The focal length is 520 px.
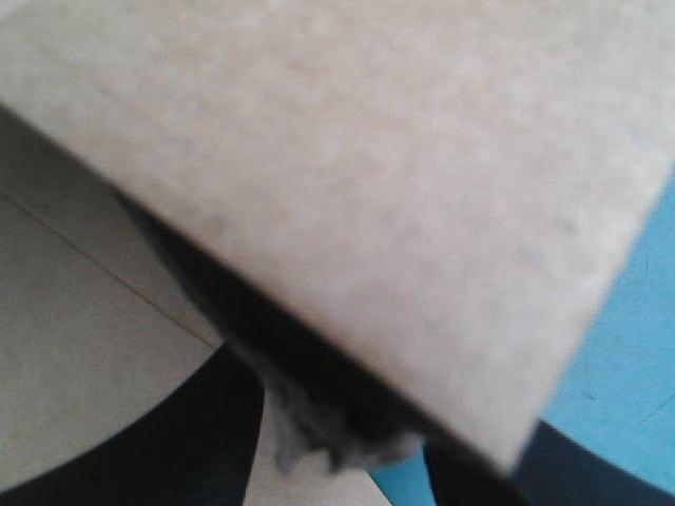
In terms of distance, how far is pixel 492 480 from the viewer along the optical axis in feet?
0.235

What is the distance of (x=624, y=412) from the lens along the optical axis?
220mm

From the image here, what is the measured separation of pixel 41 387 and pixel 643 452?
25.8cm

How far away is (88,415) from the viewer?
22.7 cm

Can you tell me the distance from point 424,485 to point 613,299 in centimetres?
11.4

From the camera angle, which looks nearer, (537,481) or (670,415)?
(537,481)

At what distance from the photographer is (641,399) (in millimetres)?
221

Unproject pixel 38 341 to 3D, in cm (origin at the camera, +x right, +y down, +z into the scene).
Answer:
(-13.4, 5.1, 23.6)

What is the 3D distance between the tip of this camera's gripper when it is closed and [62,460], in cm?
16.9

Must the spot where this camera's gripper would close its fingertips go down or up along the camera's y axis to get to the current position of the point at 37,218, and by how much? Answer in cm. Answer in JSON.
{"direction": "up", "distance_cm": 3.7}

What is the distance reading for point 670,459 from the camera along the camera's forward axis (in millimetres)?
215

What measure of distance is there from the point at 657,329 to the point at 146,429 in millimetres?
225

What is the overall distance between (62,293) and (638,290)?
25.9 centimetres

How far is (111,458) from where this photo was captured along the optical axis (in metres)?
0.070

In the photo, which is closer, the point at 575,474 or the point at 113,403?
the point at 575,474

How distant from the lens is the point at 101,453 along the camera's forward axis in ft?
0.226

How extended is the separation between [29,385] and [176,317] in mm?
70

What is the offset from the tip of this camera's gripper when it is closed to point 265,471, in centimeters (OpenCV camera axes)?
(-3.1, 6.9, 9.5)

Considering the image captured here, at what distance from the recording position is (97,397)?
0.228m

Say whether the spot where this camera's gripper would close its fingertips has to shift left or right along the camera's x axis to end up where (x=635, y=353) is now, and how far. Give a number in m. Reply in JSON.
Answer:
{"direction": "right", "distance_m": 0.127}

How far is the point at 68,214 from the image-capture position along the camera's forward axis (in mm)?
251

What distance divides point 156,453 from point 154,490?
0.010m

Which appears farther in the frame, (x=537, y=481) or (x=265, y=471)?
(x=265, y=471)

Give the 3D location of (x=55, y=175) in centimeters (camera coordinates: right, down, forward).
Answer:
(-13.8, -2.6, 25.7)

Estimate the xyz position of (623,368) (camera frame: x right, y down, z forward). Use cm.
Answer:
(12.3, 6.0, 22.4)
